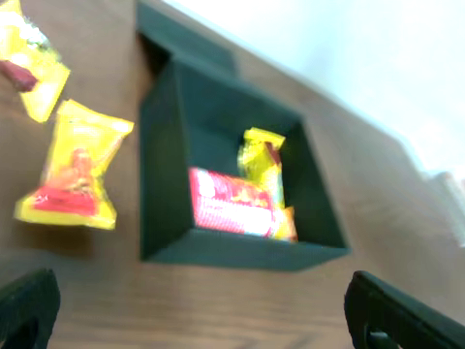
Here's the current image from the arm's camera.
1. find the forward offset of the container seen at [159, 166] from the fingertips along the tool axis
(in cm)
About 18.3 cm.
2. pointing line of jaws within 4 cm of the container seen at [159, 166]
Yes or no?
No.
